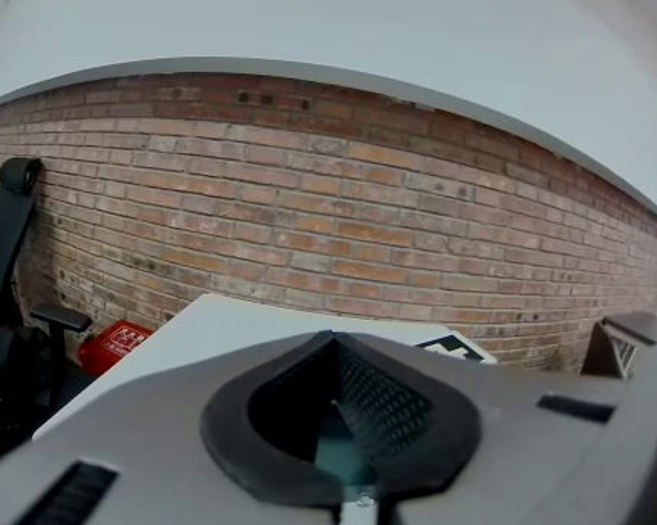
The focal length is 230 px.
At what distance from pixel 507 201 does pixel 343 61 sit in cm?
68.8

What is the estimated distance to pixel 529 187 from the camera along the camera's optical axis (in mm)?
643

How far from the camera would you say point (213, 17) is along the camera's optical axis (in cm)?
37.4

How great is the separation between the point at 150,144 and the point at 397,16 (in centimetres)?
85.9

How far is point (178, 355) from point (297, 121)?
66.5 centimetres

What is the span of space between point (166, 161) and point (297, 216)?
479mm

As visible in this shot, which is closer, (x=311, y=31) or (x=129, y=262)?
(x=311, y=31)

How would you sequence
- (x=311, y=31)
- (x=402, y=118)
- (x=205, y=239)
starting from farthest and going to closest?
(x=205, y=239) → (x=402, y=118) → (x=311, y=31)

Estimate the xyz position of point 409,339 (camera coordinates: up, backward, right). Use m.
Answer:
(-0.232, -0.667, 0.237)

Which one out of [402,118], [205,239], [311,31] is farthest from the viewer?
[205,239]

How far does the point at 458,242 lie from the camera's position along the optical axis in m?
0.69

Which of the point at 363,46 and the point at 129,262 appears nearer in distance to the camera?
the point at 363,46

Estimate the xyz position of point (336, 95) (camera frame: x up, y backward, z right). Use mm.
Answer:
(488, -567, 22)

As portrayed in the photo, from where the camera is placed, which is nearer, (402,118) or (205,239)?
(402,118)

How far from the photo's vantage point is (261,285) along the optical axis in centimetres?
71.3

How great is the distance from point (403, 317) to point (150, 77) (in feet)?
3.98

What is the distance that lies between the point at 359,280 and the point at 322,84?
24.04 inches

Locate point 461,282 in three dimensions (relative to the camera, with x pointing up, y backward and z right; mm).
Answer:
(-79, -722, 445)

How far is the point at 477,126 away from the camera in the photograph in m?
0.59

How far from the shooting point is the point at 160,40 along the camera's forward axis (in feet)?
1.25

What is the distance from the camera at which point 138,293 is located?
72.6cm

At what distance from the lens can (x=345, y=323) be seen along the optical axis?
711mm

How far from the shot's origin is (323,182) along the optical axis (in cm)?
63.6
